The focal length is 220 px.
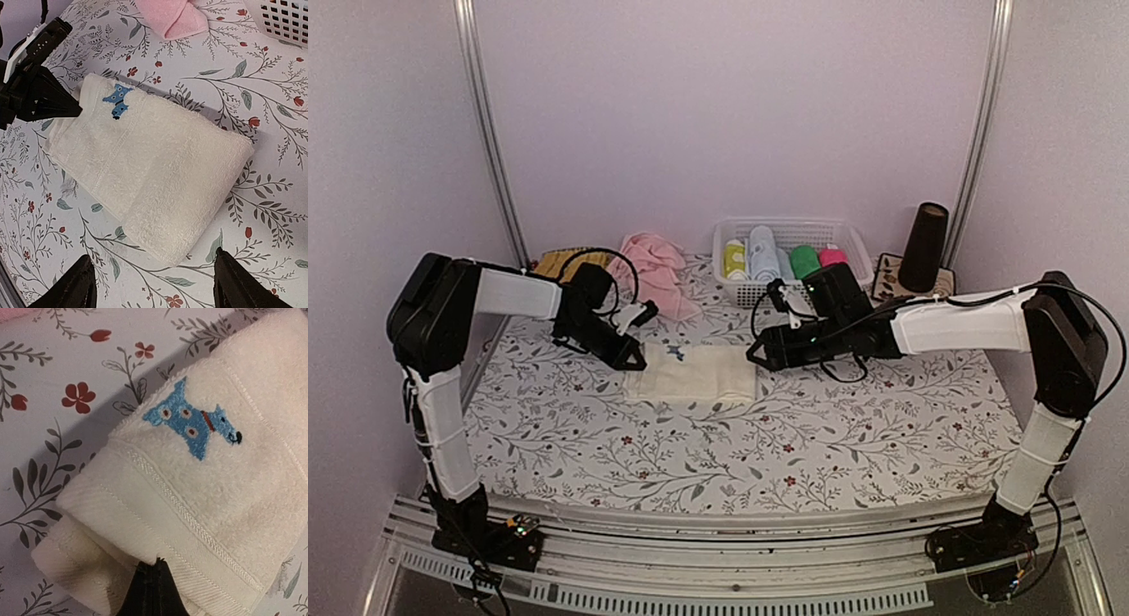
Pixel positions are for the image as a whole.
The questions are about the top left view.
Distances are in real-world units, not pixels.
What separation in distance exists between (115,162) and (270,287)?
0.641ft

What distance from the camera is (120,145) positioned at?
232 millimetres

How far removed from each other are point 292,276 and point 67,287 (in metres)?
0.17

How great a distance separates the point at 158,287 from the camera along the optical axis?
184 mm

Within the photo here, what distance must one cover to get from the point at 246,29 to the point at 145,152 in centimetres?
20.0

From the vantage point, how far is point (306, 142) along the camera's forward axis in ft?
0.55

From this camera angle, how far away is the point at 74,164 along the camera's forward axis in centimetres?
26.0

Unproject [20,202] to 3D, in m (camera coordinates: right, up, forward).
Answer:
(-0.220, -0.080, 0.309)

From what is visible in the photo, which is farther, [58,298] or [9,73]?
[9,73]

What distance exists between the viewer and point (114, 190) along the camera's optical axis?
22.1cm

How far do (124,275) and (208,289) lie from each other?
0.284ft

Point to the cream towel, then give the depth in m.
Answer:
(151, 161), 0.210 m

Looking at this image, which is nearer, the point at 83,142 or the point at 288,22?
the point at 288,22

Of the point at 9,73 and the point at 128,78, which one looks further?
the point at 128,78

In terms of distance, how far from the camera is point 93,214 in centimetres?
24.1

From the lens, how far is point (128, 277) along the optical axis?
0.656ft

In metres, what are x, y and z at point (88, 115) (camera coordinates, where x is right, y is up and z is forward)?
(-0.084, 0.049, 0.269)

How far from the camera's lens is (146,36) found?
29.7cm
